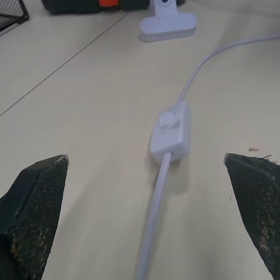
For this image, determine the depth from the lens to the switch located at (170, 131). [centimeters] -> around 16.3 centimeters
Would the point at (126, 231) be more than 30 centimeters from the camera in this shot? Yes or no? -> no
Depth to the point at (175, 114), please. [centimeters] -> around 17.2 centimeters
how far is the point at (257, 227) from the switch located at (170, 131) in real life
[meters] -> around 0.092 meters
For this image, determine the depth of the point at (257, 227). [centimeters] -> around 8.0 centimeters
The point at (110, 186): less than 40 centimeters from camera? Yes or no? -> yes
